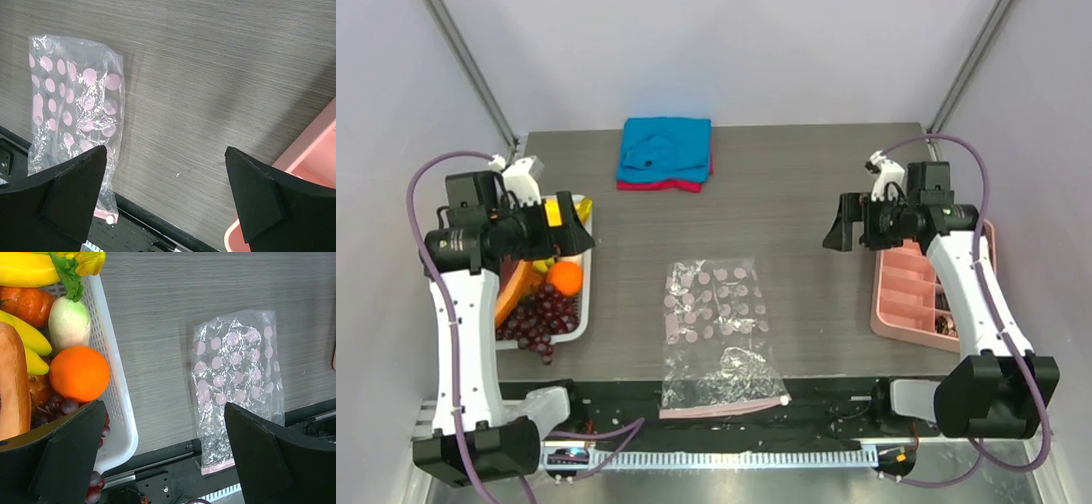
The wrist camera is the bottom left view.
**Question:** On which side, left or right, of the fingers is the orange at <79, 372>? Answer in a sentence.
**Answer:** For alignment with the orange at <79, 372>, the direction of travel is left.

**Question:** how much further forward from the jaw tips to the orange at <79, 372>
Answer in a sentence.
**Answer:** In the gripper's forward direction, the gap from the tips to the orange at <79, 372> measures 86 mm.

